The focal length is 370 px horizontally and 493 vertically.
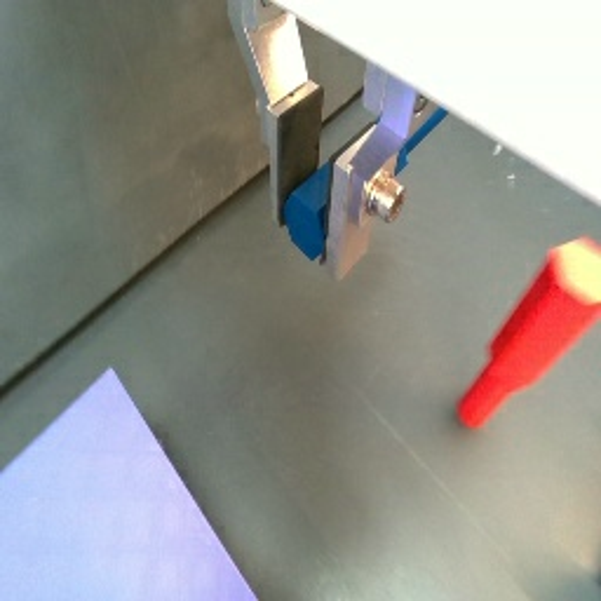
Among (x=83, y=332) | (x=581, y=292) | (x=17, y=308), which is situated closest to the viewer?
(x=581, y=292)

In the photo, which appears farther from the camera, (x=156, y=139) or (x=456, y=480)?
(x=156, y=139)

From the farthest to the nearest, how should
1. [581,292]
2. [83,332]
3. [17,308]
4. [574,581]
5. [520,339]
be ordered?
[83,332]
[17,308]
[574,581]
[520,339]
[581,292]

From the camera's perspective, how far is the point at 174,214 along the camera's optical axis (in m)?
0.249

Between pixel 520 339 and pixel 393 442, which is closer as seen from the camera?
pixel 520 339

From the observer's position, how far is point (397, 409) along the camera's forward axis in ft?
0.694

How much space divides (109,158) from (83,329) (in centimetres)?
8.2

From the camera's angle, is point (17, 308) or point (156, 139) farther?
point (156, 139)

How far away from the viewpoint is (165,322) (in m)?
0.233

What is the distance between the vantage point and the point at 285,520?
0.186 metres

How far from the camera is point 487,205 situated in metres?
0.283

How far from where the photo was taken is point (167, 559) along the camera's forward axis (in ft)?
0.424

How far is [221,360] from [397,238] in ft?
0.464

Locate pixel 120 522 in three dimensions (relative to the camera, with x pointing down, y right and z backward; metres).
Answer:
(0.060, -0.063, -0.134)

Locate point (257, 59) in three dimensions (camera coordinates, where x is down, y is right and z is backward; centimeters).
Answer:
(-6.1, -1.2, -12.3)

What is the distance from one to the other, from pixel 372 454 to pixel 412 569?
0.045 meters

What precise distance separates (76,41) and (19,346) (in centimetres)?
13.6

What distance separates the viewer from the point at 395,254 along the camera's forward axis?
0.260 metres

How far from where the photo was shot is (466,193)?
11.34 inches

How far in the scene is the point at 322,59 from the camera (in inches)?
12.06

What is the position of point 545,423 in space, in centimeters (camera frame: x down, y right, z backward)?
(5.2, 14.5, -21.0)

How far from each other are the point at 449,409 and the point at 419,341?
0.117 feet

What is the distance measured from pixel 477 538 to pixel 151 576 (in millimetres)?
154
